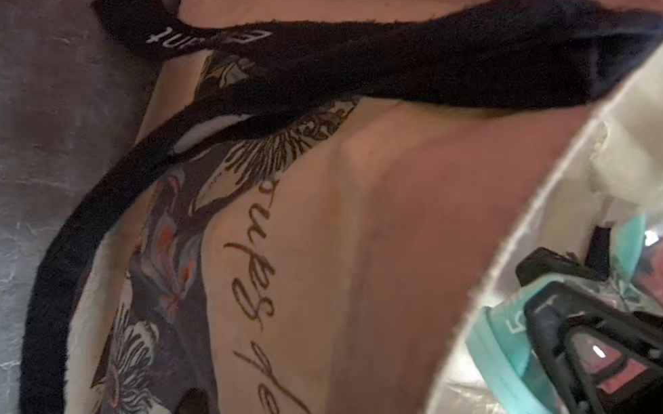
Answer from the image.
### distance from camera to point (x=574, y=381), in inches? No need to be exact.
7 in or so.

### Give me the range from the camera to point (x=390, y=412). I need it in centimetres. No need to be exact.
Estimated at 8 cm.

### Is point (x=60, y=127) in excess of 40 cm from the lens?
No.

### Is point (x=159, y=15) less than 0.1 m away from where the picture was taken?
No.

